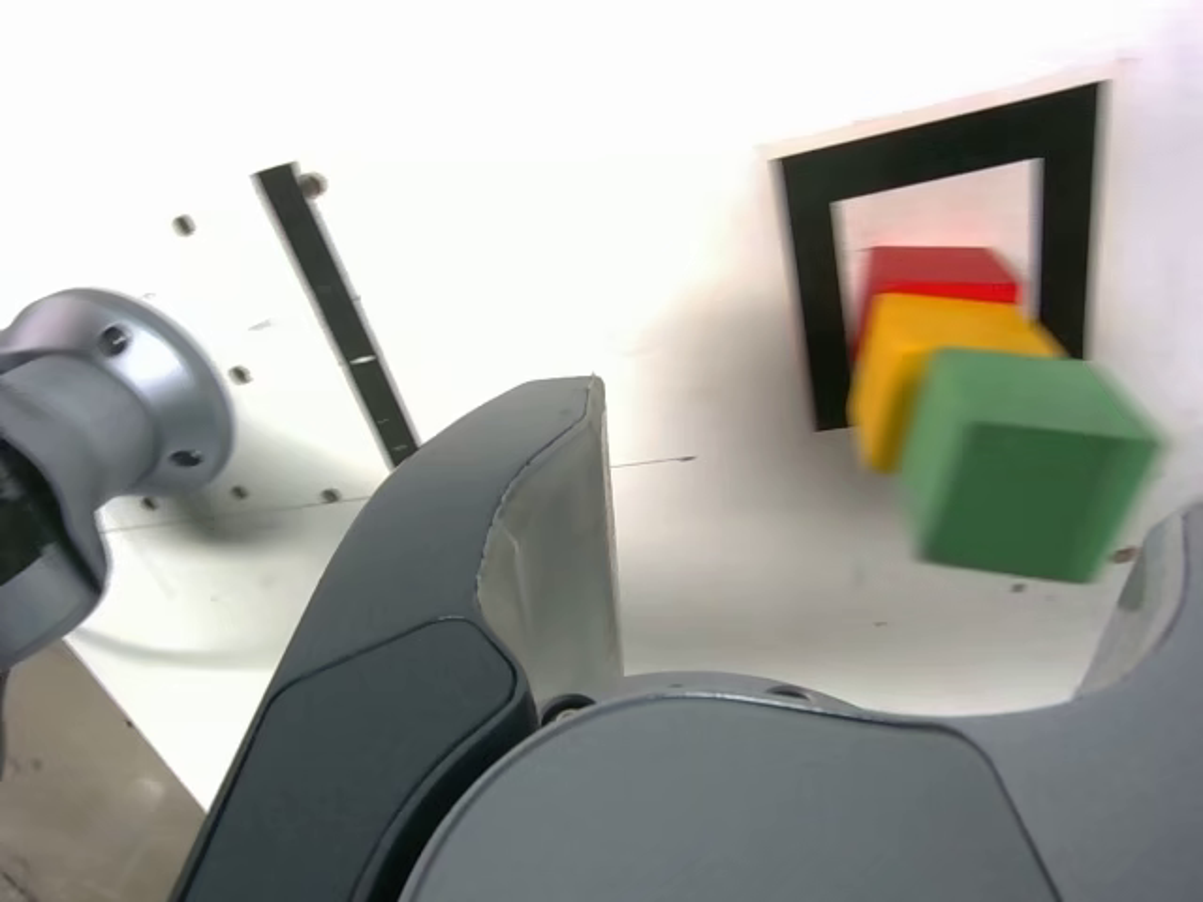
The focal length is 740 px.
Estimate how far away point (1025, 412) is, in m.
0.146
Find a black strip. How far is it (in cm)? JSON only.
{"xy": [297, 224], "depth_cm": 28.7}
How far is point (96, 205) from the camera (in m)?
0.299
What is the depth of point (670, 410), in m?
0.301
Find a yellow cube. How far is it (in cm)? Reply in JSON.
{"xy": [912, 327], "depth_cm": 19.7}
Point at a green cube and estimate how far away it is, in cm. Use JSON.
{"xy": [1029, 455], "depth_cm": 14.4}
